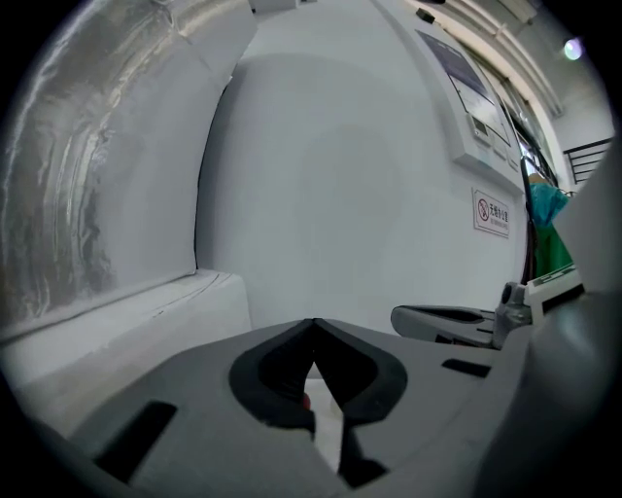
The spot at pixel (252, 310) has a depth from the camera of 27.7 cm.
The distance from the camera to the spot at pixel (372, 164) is 26.2 cm.
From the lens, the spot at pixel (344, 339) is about 7.3 cm away.
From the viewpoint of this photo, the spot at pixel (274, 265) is 27.1 cm away.
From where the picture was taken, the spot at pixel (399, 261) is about 27.5 cm away.
